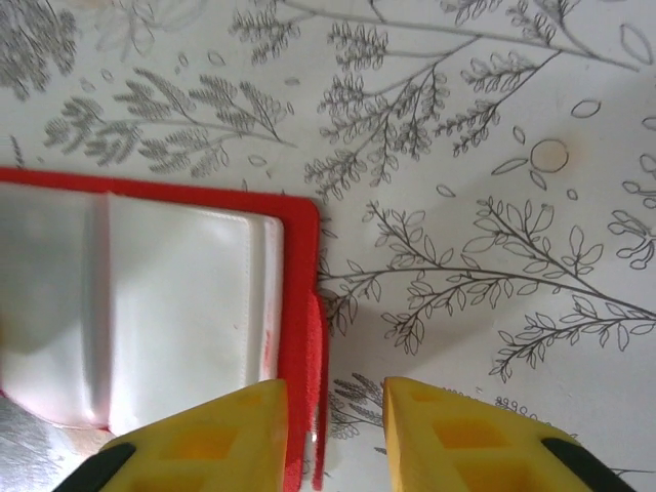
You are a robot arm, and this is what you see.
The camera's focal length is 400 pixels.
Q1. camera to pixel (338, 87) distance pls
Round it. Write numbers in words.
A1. Twelve centimetres

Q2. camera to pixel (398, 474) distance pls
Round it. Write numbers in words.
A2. Eight centimetres

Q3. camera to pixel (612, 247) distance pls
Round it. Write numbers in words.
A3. Ten centimetres

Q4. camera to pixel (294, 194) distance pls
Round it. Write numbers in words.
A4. Thirteen centimetres

